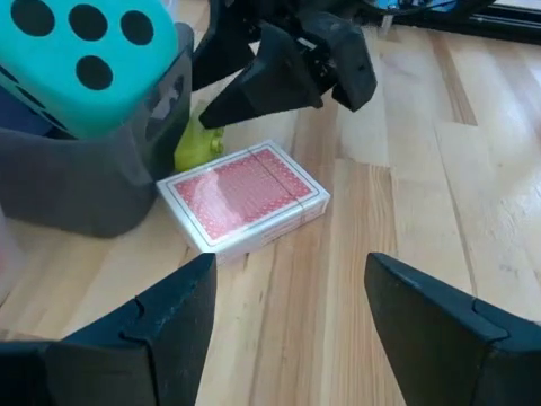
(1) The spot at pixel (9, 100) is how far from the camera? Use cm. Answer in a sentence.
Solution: The spot at pixel (9, 100) appears at a camera distance of 22.6 cm.
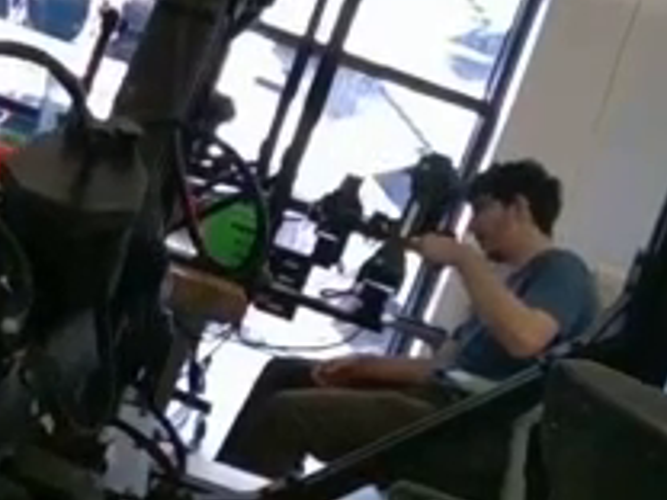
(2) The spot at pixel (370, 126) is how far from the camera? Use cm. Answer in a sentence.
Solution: The spot at pixel (370, 126) appears at a camera distance of 458.8 cm.
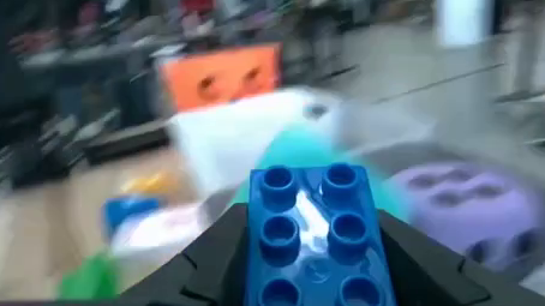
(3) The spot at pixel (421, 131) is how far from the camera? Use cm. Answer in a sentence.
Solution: The spot at pixel (421, 131) appears at a camera distance of 34.9 cm.
